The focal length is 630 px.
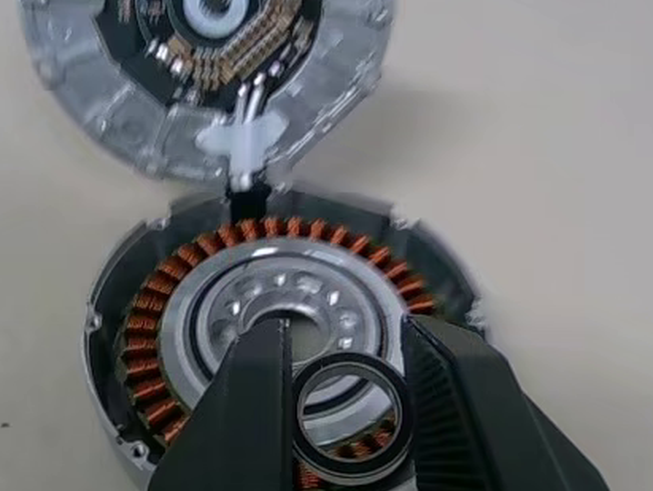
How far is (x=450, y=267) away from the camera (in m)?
0.159

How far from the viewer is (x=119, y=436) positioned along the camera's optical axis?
4.95 inches

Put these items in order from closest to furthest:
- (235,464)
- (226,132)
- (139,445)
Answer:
(235,464), (139,445), (226,132)

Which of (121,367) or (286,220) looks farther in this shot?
(286,220)

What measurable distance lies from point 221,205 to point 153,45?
44 millimetres

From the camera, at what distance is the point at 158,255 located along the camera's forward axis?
158mm

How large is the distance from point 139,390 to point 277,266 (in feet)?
0.150

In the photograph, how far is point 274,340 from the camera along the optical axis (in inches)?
3.28

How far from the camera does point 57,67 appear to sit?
14.5 centimetres

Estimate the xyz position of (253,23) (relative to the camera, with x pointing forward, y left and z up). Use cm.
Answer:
(16.0, 1.9, 5.6)

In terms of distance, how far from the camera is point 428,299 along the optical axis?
15.7 cm

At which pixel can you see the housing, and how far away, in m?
[220,274], 0.155 m

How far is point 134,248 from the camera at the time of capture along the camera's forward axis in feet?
0.505

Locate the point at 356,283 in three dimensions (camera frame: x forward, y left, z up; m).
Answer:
(0.157, -0.007, -0.010)

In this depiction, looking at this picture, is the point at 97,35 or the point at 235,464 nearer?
the point at 235,464

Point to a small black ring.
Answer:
(353,417)

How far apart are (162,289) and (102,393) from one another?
0.100 ft

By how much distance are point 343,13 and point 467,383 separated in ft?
0.381

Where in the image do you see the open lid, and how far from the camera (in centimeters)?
[208,24], 15.7 centimeters

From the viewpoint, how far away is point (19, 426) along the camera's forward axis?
5.74 inches
